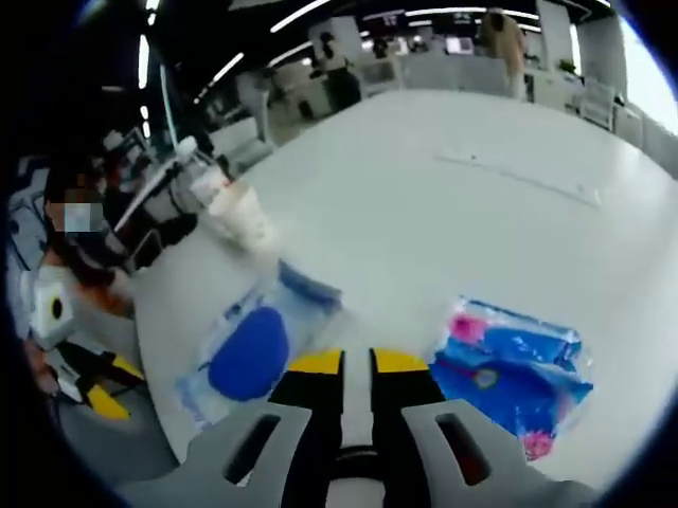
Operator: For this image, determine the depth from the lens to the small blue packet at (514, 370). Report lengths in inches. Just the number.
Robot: 4.0
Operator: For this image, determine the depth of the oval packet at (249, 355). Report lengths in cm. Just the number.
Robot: 18.0
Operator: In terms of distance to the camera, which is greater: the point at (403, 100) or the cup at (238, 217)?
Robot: point at (403, 100)
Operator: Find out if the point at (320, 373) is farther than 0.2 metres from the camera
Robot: No
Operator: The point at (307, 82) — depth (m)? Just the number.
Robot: 3.170
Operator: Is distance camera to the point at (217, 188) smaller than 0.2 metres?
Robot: No
